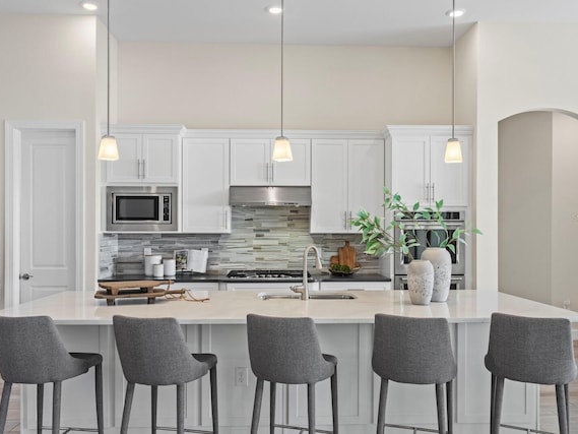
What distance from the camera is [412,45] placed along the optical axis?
5.96 m

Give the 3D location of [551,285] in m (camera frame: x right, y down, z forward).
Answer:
(3.00, 0.78, 6.40)

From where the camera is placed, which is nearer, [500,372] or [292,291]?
[500,372]

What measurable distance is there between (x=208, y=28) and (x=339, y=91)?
1.52m

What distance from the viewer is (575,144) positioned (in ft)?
20.8

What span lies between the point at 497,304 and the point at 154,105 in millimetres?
4014

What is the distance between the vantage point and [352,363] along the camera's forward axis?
3370mm

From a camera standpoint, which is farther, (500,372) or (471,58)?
(471,58)

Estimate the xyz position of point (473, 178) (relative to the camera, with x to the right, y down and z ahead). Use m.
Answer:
(1.77, -0.37, 5.35)

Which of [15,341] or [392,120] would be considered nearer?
[15,341]

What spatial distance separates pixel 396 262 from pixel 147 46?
341 centimetres

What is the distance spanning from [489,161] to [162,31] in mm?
3435

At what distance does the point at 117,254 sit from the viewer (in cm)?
582

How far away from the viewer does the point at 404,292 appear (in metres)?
4.10

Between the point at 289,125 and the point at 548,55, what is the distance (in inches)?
102

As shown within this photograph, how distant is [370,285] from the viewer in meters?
5.34

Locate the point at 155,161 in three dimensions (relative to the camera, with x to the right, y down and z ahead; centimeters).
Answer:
(-129, -54, 542)

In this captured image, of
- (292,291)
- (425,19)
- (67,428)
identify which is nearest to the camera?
(67,428)

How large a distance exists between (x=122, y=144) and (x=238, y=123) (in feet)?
4.00

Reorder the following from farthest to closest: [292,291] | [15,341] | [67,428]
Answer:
[292,291], [67,428], [15,341]

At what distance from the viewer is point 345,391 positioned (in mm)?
3375

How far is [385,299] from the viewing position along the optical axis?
3721 millimetres

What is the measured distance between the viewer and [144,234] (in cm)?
583
